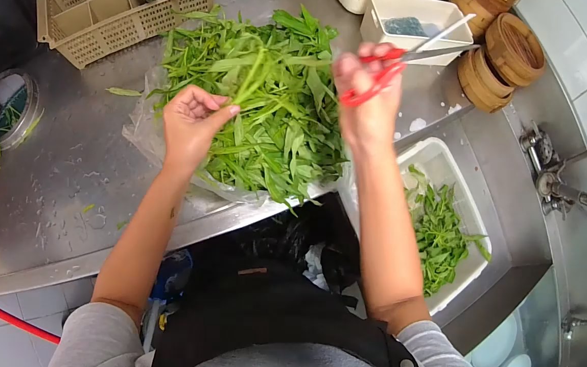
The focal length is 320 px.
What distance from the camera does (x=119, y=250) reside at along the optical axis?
34.6cm

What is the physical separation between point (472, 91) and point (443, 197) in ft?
0.980

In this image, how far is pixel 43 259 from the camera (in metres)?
0.471

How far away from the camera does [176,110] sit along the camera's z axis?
1.170 ft

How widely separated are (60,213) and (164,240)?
30.9 centimetres

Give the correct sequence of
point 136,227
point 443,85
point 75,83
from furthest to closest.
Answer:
1. point 443,85
2. point 75,83
3. point 136,227

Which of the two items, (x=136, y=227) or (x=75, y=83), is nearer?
(x=136, y=227)

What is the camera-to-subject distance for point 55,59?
55.7 centimetres

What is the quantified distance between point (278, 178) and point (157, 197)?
0.213 metres

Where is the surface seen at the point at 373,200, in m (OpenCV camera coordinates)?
(0.093, 0.021, 0.356)

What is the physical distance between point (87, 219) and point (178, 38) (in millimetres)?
434

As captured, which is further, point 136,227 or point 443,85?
point 443,85

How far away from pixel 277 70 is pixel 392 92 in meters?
0.245

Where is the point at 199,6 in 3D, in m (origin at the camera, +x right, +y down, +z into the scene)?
(-0.195, -0.386, 0.586)

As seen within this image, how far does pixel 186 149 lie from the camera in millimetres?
362

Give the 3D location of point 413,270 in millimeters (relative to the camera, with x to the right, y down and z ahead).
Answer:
(156, 112, 371)

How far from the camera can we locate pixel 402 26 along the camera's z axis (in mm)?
674

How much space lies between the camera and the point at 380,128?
12.82 inches

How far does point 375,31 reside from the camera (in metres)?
0.616

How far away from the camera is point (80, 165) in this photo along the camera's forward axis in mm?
531

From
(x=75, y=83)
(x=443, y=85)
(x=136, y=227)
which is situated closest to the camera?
(x=136, y=227)

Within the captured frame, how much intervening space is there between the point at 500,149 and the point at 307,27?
713 mm
